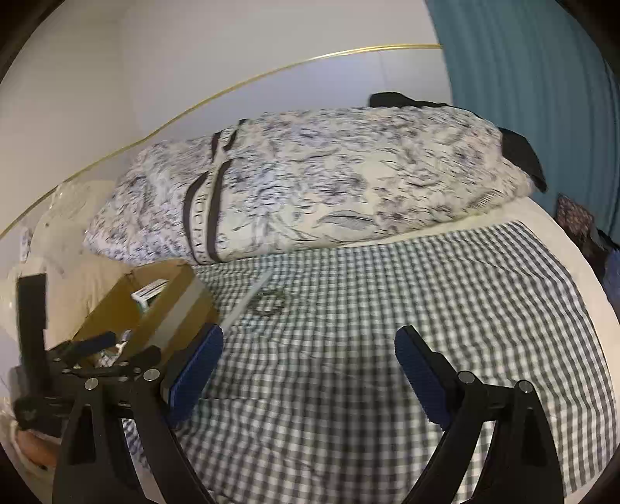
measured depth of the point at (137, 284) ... 46 centimetres
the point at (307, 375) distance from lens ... 31 centimetres
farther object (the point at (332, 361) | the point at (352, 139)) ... The point at (352, 139)
